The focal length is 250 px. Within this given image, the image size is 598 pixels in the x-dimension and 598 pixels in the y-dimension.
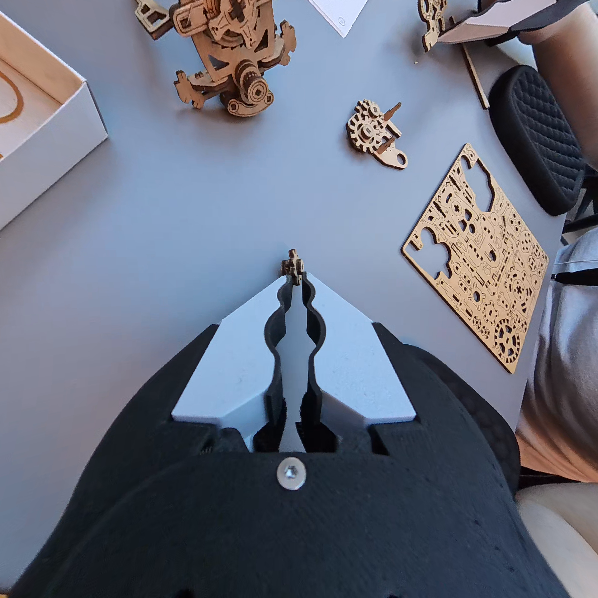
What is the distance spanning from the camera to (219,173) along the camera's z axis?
15.4 centimetres

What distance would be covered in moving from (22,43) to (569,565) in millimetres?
416

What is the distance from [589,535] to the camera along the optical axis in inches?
7.38

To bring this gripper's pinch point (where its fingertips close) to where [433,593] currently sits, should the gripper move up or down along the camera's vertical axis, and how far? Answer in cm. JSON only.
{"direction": "down", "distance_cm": 5.8}

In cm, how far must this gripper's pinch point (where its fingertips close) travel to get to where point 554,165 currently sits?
37.1

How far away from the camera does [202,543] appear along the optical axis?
4.2cm

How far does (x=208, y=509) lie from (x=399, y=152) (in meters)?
0.261

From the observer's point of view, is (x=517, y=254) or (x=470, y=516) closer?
(x=470, y=516)

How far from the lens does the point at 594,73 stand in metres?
0.319

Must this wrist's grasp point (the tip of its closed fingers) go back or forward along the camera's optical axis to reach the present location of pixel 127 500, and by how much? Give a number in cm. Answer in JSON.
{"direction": "back", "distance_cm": 10.6}

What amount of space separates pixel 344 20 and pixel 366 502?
318 mm

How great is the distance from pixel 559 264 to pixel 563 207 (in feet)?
0.247

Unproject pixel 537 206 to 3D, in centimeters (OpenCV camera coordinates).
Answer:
(29.9, -11.6, 31.5)

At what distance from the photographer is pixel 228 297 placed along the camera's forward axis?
0.485 ft

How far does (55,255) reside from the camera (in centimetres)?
11.7

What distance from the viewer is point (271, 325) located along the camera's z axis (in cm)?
9.6

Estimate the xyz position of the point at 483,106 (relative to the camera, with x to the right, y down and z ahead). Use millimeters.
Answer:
(210, -218, 285)

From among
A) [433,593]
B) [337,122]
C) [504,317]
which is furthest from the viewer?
[504,317]

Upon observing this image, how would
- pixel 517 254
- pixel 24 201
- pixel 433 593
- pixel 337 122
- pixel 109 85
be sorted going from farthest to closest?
pixel 517 254 > pixel 337 122 > pixel 109 85 > pixel 24 201 > pixel 433 593

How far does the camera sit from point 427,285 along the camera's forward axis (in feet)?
0.718

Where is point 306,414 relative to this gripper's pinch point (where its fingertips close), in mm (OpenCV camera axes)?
(6, 87, 4)

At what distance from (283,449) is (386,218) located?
7.29 inches

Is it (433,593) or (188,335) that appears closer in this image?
(433,593)

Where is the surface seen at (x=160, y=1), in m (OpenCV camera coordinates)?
(-0.082, -0.176, 0.148)

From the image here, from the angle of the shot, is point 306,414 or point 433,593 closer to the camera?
point 433,593

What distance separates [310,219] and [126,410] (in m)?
0.150

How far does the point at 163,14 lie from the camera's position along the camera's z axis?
11.6cm
